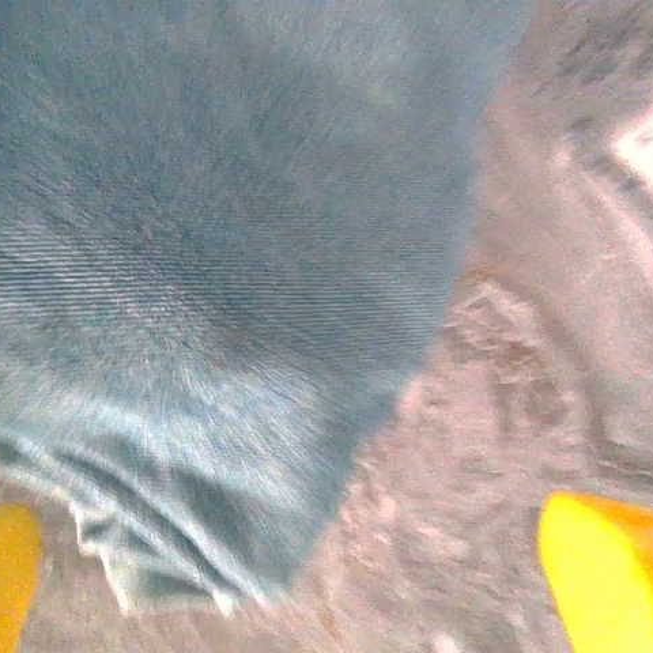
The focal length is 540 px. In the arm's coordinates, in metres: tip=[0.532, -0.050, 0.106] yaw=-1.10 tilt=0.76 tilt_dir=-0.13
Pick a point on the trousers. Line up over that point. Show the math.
Trousers: pixel (147, 245)
Where the gripper would land: (205, 497)
Offset right in the picture ≈ -0.020 m
Offset up in the picture ≈ 0.055 m
Picture right, in the arm's axes = (cos(yaw), sin(yaw)) = (cos(-1.10), sin(-1.10)) = (0.454, -0.891)
Picture up, in the arm's axes = (-sin(yaw), cos(yaw)) = (0.891, 0.454)
Move = offset right × picture right + offset up × picture up = -0.020 × (0.454, -0.891) + 0.055 × (0.891, 0.454) = (0.040, 0.043) m
Goal = tip + move = (0.532, -0.050) + (0.040, 0.043) = (0.572, -0.007) m
Distance to move = √(0.040² + 0.043²) = 0.059 m
Already lined up (within 0.02 m)? 0.059 ≥ 0.02, so no
